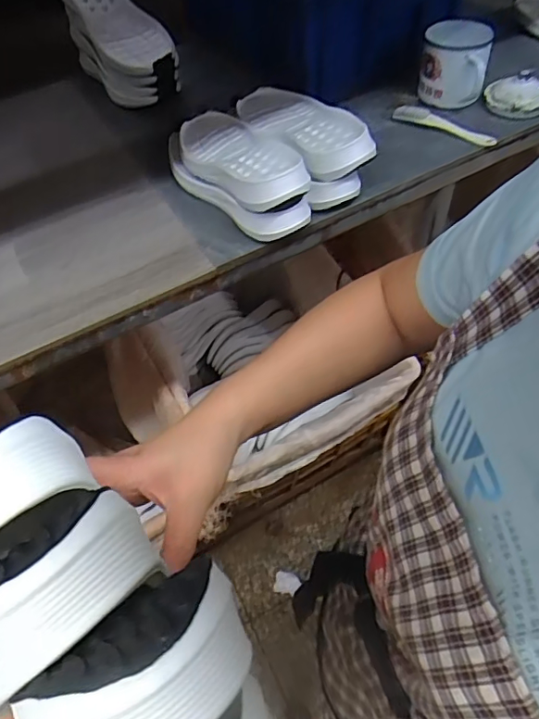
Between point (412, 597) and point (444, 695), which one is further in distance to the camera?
point (412, 597)

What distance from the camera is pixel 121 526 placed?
0.705 ft

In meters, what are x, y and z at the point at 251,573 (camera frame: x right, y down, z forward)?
(-0.047, 0.561, 1.407)

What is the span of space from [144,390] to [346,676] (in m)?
0.736

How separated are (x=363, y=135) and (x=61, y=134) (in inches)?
21.57

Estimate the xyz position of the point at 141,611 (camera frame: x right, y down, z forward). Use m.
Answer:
(-0.045, 0.089, 0.190)

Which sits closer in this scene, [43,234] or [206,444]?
[206,444]

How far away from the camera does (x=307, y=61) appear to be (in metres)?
0.863

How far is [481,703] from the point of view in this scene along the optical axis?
0.234m

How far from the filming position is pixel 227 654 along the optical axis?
190mm

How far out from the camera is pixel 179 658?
175mm

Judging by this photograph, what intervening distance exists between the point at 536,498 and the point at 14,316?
0.608m

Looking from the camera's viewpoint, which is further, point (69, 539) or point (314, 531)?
point (314, 531)

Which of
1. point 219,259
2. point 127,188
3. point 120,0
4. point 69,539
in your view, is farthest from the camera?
point 120,0

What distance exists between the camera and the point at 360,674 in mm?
437

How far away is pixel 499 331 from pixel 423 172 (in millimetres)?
555

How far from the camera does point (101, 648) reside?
178mm

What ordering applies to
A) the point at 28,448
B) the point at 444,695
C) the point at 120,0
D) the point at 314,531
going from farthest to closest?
1. the point at 314,531
2. the point at 120,0
3. the point at 444,695
4. the point at 28,448

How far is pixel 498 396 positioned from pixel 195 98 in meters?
0.839

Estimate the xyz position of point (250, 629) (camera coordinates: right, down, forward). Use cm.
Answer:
(-4.7, 66.9, 133.2)

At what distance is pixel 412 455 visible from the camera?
0.971ft

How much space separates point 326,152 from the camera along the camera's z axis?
0.683m

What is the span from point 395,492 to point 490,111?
29.43 inches
